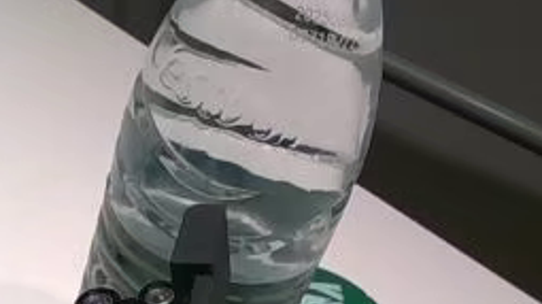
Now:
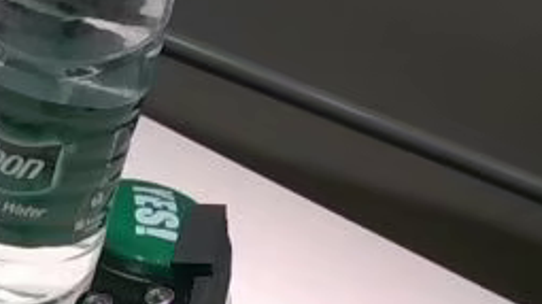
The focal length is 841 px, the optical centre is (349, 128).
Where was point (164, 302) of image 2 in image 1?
on the gripper
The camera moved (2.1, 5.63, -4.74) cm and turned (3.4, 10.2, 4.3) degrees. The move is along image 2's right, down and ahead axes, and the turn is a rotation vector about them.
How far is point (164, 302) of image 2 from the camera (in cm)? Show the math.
In image 1: it moves with the camera, so can't triangulate
Estimated depth ≈ 14.9 cm
